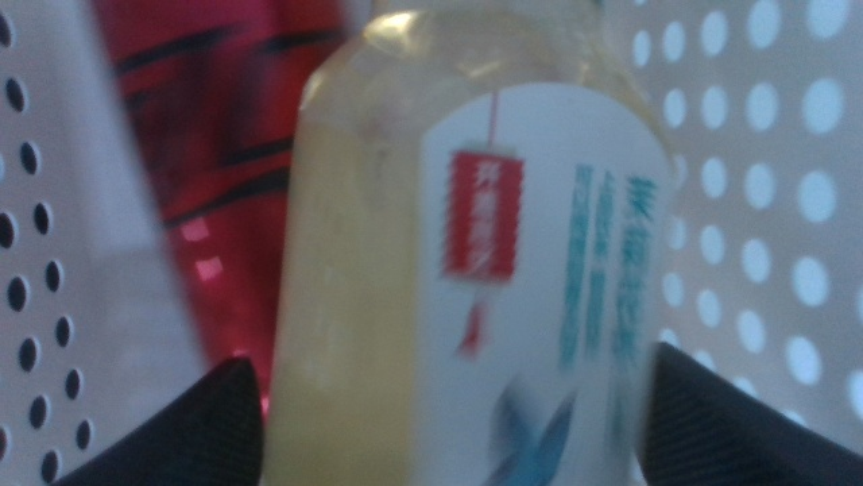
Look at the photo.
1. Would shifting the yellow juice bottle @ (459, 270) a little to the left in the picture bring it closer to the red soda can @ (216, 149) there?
yes
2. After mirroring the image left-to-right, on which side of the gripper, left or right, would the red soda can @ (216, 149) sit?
right
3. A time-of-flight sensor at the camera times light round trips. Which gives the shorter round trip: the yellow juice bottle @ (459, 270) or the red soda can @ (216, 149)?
the yellow juice bottle
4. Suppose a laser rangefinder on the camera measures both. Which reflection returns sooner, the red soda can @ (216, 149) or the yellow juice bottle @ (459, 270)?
the yellow juice bottle
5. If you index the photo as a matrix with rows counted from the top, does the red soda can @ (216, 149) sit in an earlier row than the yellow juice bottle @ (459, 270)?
yes
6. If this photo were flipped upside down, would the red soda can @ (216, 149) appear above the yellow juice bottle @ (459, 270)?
no
